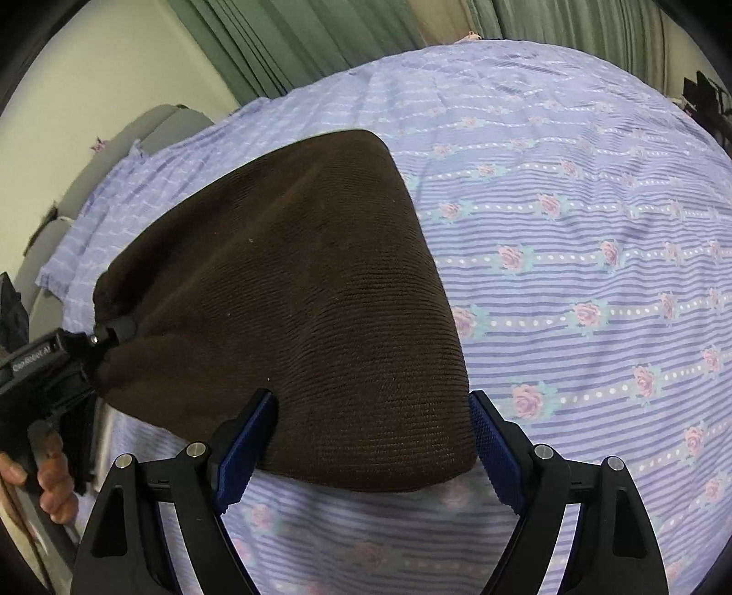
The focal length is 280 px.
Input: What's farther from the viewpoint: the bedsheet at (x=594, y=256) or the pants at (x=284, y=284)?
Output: bedsheet
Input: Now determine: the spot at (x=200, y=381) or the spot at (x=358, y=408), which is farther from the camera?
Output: spot at (x=200, y=381)
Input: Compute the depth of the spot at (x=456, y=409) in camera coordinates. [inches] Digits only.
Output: 3.7
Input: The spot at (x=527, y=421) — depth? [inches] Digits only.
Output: 5.0
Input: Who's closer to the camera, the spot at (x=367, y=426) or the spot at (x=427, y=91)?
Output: spot at (x=367, y=426)
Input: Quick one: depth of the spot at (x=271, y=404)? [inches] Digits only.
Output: 3.9
